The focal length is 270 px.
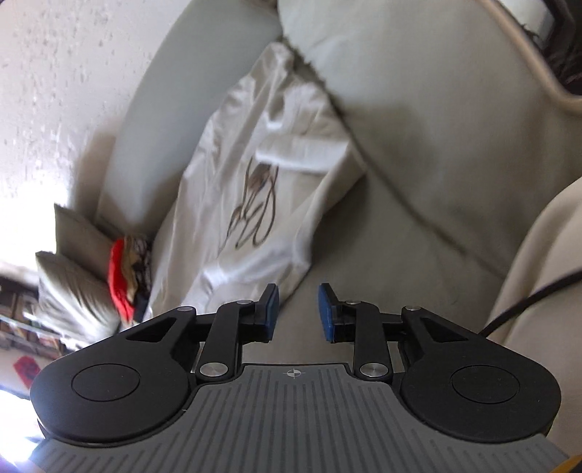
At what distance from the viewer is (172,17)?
479 millimetres

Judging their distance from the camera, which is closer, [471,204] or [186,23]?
[471,204]

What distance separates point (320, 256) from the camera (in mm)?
203

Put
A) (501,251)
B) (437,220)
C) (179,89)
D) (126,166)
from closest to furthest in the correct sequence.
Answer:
(501,251) < (437,220) < (179,89) < (126,166)

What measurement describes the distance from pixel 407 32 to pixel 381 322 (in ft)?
0.59

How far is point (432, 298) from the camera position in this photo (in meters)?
0.13

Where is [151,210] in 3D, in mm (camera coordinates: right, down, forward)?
(-467, -67, 760)

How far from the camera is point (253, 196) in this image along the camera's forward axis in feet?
1.01

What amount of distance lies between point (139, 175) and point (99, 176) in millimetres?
310

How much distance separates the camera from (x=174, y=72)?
0.50 m

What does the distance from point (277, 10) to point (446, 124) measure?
52.0 cm

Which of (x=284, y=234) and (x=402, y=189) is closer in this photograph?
(x=402, y=189)

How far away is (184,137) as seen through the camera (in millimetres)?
603

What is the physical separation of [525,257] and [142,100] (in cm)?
77.3

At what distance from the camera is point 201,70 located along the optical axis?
49.9cm

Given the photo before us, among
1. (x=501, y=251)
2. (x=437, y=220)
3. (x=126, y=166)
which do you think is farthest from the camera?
(x=126, y=166)

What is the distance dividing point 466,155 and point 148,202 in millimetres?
835

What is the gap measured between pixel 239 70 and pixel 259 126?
9.44 inches

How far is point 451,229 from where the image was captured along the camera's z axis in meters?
0.14

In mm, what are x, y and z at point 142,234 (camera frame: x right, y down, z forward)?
(-536, 9, 809)

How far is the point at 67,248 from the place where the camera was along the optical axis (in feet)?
2.60

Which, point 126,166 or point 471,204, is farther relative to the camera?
point 126,166

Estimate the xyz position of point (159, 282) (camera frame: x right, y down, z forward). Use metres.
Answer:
(-0.331, 0.120, 0.571)
